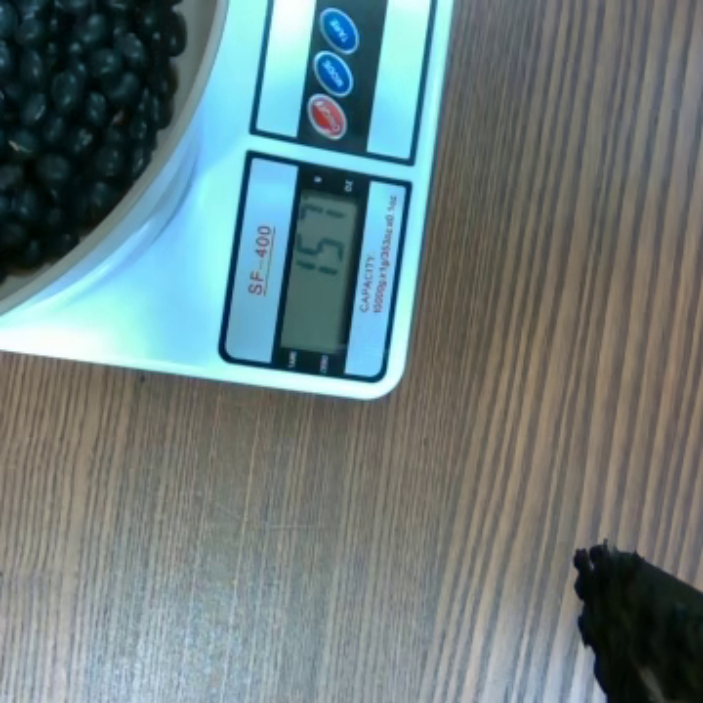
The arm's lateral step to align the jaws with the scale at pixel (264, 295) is 0.5 inches to the left.
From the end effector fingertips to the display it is 4.7 inches.
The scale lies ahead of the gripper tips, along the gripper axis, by 4.7 inches.
